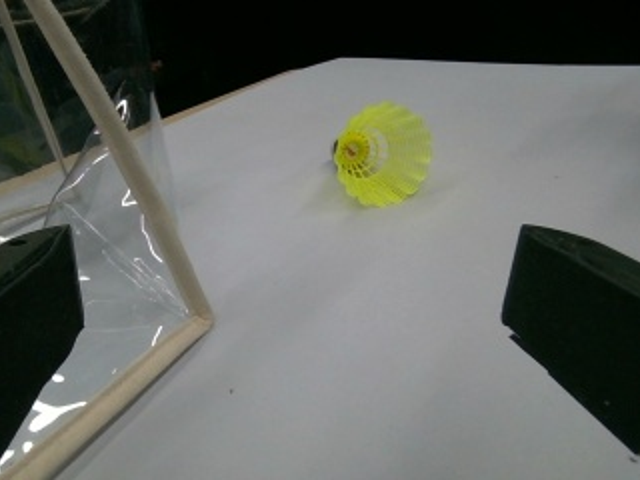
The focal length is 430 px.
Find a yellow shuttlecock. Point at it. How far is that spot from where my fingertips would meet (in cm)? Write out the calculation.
Where the fingertips would meet: at (301, 265), depth ≈ 11.2 cm
Yellow shuttlecock: at (385, 143), depth ≈ 28.5 cm
Forward = object depth - fingertip depth = 28.5 - 11.2 = 17.3 cm
Right of the fingertips ≈ 7.2 cm
Down from the fingertips ≈ -7.0 cm
Distance = √(forward² + right² + down²) = √(17.3² + 7.2² + (-7.0)²) = 20.0 cm
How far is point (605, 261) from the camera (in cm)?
7.1
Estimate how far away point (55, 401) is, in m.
0.177
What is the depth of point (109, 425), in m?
0.168
